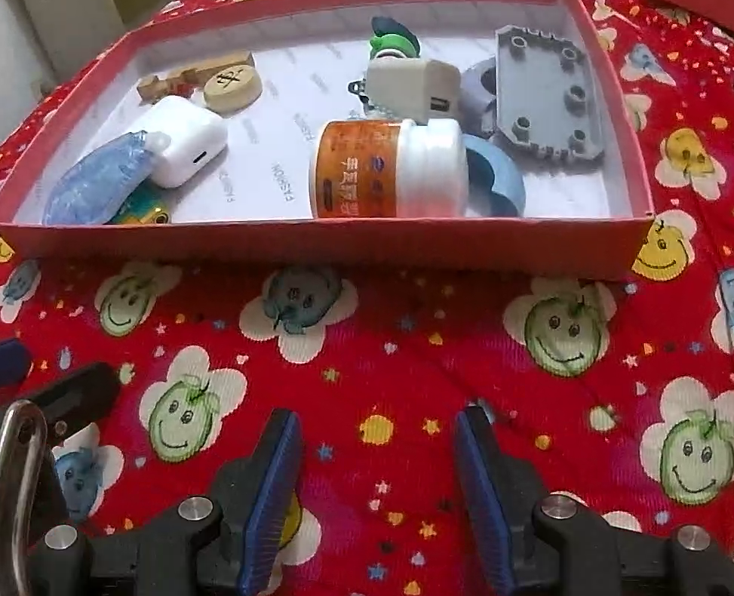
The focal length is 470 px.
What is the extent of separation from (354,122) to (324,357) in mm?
72

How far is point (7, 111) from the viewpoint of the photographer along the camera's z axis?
103.9cm

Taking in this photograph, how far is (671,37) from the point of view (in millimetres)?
218

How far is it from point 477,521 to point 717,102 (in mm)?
231

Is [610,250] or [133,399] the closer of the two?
[610,250]

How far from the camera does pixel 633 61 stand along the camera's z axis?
0.19 metres

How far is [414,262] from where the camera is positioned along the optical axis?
0.468 ft

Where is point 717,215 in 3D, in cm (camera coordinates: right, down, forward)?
(13.5, -3.2, 14.0)

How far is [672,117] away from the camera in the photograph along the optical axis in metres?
0.17

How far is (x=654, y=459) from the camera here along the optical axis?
10.8cm

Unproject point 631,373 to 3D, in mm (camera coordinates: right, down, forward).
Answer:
(79, 23, 122)

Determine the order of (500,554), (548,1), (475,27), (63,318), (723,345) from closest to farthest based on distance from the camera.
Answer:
1. (500,554)
2. (723,345)
3. (63,318)
4. (548,1)
5. (475,27)

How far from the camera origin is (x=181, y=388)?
0.14 meters

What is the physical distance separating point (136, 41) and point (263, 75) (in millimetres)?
117

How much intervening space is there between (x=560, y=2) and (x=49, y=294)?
11.72 inches

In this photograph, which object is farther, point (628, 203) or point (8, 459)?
point (628, 203)

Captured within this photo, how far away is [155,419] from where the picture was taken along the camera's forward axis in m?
0.14
